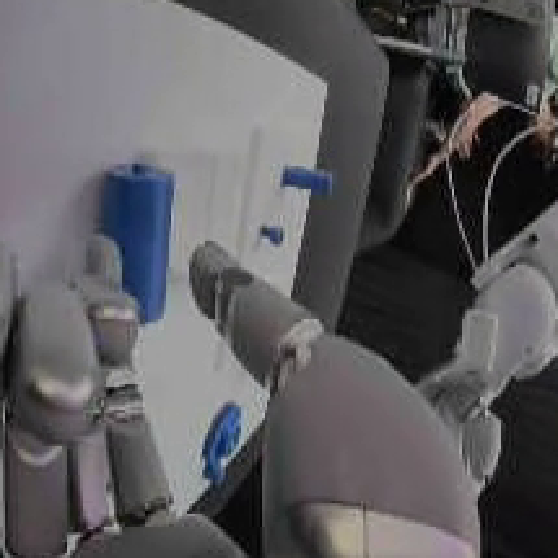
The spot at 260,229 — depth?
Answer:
29.4 cm
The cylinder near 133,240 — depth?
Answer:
13.7 cm
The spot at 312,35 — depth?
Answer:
31.1 cm
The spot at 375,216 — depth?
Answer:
155.2 cm
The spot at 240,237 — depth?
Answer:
27.1 cm
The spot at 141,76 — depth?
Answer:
14.7 cm
